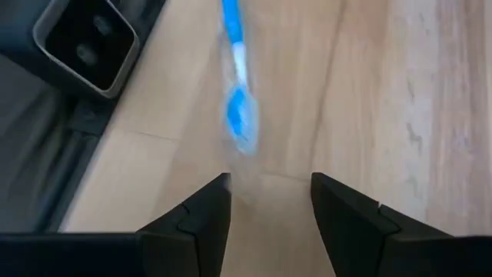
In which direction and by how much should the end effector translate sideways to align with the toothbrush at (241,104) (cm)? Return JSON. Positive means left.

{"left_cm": 1.3}

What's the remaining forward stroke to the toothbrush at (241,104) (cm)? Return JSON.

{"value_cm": 2.7}

